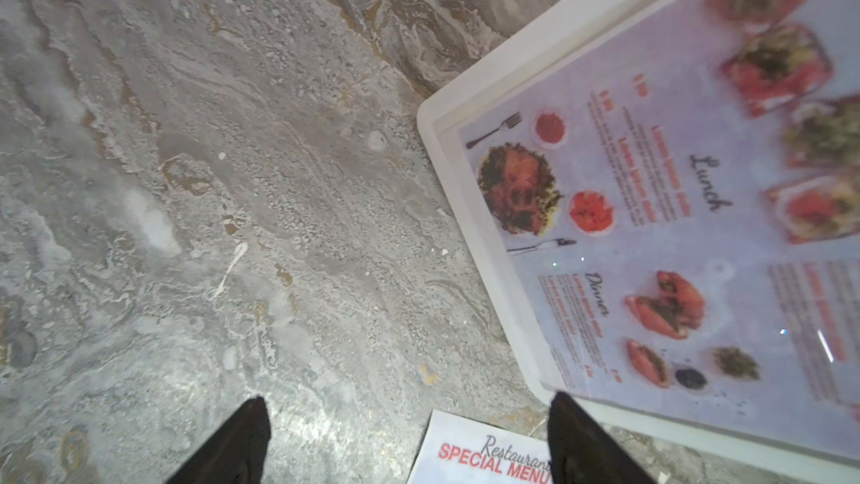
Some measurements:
What's the left/right, up/down, in/out move that gets the jaws onto the SPECIAL MENU sheet at (x=676, y=212)?
[a] left 9 cm; down 3 cm; forward 5 cm
[b] right 9 cm; down 3 cm; forward 5 cm
[c] right 9 cm; up 3 cm; forward 5 cm
[d] left 9 cm; up 3 cm; forward 5 cm
c
